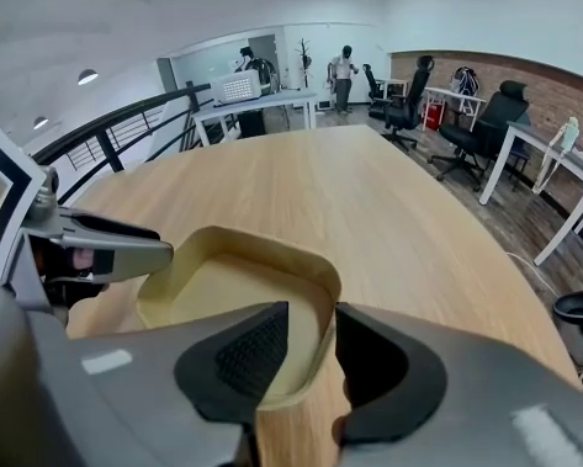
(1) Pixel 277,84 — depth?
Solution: 1600 millimeters
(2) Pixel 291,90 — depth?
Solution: 1663 millimeters
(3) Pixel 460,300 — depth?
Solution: 139 millimeters
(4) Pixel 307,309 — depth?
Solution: 171 millimeters
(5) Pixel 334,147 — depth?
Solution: 416 millimeters
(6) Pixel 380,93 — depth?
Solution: 2890 millimeters
